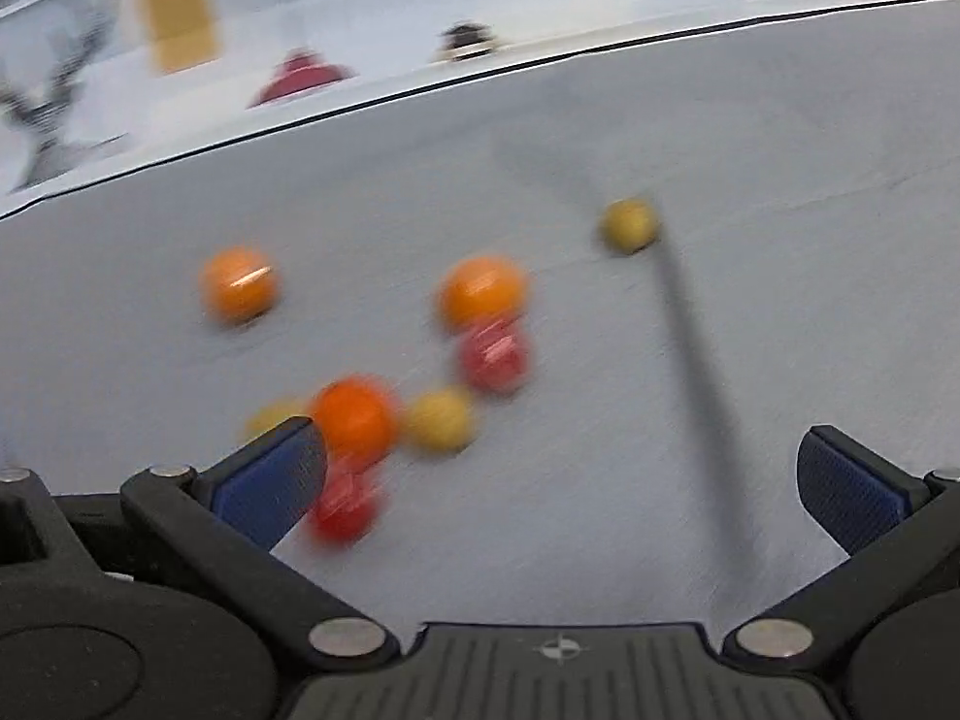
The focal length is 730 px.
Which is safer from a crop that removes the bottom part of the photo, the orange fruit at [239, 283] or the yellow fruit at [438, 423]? The orange fruit.
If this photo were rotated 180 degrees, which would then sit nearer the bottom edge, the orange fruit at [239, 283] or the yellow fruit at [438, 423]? The orange fruit.
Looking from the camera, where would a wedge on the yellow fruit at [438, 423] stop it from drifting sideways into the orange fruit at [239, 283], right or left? Left.
